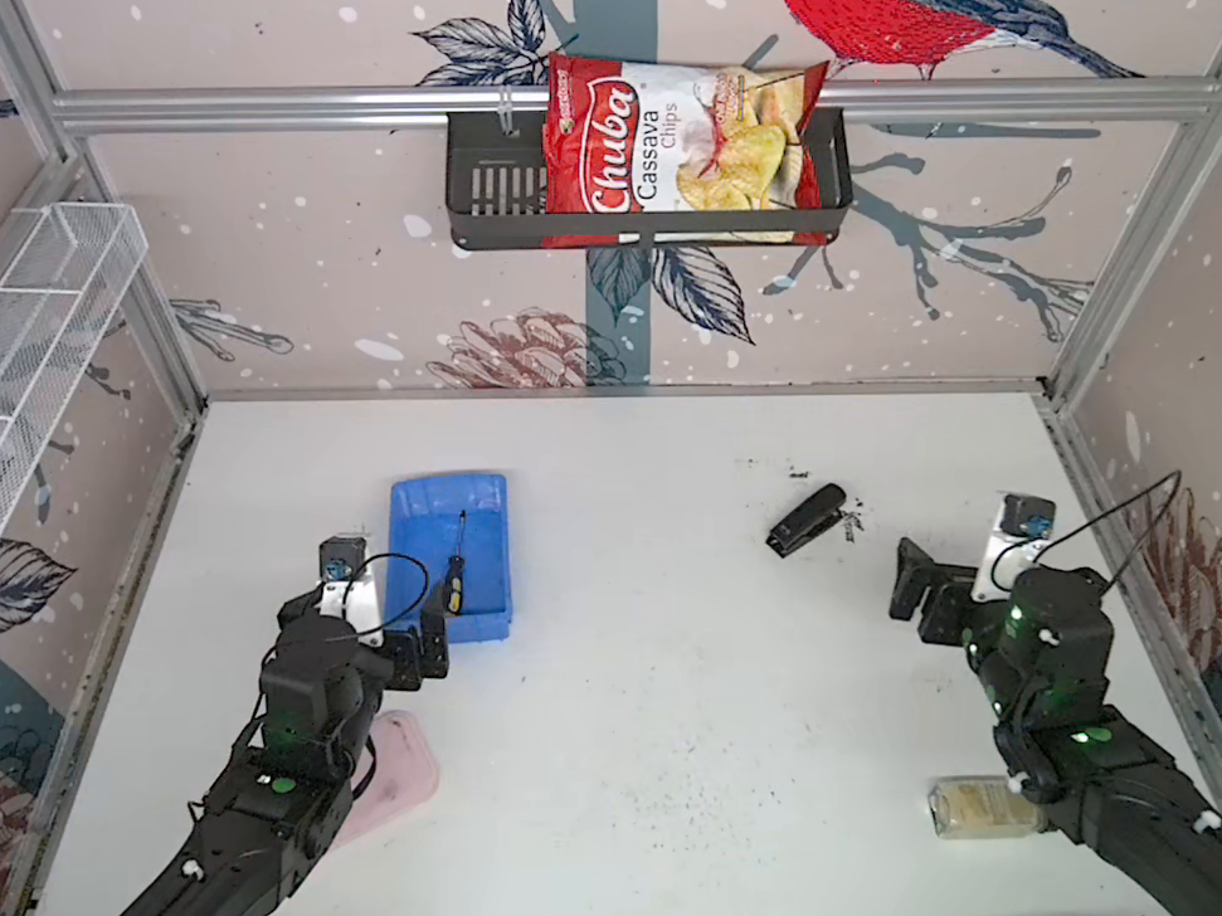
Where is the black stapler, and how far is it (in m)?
(819, 512), 1.060 m
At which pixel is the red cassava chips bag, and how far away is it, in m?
(619, 135), 0.890 m
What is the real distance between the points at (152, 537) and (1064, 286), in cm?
119.4
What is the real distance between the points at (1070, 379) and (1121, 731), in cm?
73.6
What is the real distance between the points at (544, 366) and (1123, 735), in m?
0.824
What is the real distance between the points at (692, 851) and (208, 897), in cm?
47.0
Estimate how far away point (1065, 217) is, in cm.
108.0
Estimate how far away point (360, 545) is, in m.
0.726
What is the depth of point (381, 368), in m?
1.248
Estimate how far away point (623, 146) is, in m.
0.893
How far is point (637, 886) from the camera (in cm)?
84.1
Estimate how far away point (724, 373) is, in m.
1.256
